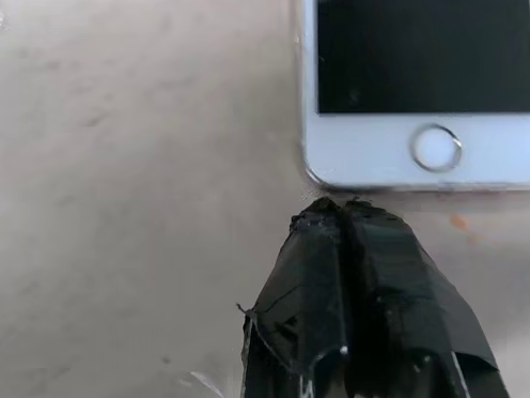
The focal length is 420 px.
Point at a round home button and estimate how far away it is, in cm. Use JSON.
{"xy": [435, 146], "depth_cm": 10.1}
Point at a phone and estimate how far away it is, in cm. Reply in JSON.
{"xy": [435, 115], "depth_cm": 10.2}
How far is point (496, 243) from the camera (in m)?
0.10
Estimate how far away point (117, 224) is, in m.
0.10
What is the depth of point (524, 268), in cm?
10.1
